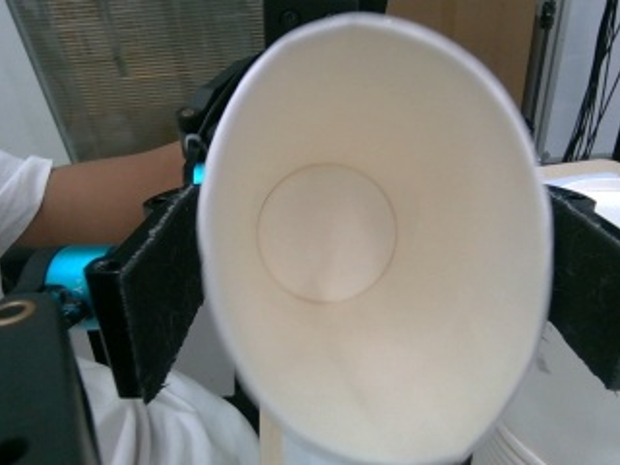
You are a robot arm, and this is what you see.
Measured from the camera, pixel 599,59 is 113 cm away.
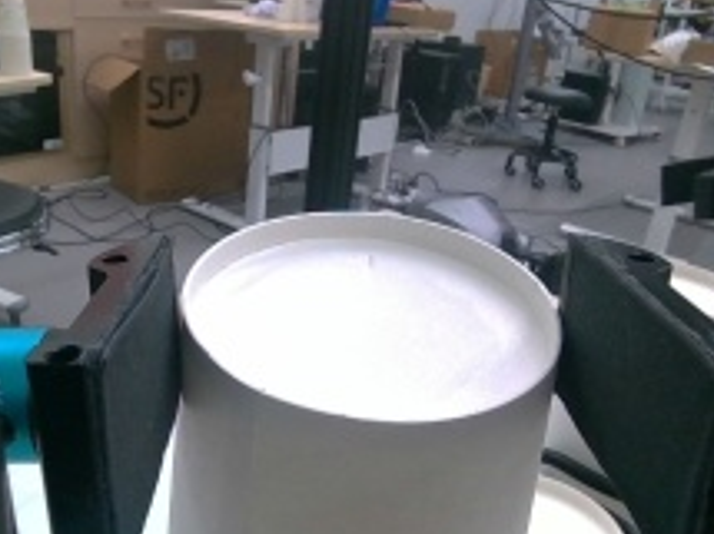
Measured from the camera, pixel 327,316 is 10 cm away.
